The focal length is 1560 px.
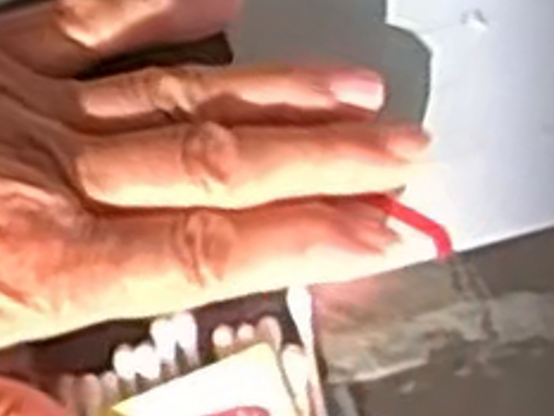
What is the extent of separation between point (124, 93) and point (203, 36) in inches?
1.32

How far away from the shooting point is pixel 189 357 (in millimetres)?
342

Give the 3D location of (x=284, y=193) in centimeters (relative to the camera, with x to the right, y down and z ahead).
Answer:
(0.2, -0.3, 34.0)

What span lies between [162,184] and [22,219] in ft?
0.10

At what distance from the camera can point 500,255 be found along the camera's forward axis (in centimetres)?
35.4

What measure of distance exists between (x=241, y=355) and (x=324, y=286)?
0.084ft

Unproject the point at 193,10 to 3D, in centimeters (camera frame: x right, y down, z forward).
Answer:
(-1.9, -4.6, 36.4)

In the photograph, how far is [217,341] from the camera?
34.2cm

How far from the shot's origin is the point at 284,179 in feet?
1.12

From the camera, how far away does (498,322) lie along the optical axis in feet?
1.14

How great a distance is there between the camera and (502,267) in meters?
0.35

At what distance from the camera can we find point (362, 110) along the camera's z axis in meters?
0.35

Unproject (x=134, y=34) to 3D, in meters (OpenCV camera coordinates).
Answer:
(-0.032, -0.039, 0.356)

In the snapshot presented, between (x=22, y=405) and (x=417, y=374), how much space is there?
8.6 centimetres

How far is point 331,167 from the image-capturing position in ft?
1.13

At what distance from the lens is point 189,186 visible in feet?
1.10
